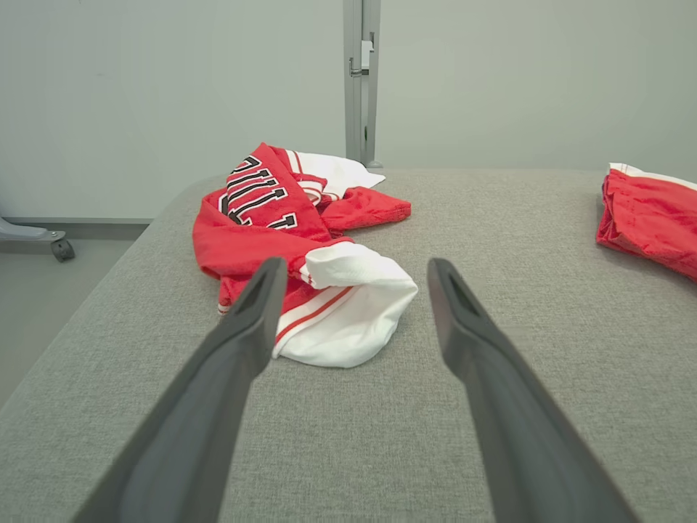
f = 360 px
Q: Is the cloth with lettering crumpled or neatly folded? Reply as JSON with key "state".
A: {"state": "crumpled"}
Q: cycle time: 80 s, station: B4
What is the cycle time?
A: The cycle time is 80 s.
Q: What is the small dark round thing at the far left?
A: A caster wheel
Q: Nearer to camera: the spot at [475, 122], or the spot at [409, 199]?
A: I'd say the spot at [409, 199].
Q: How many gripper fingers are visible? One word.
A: Two
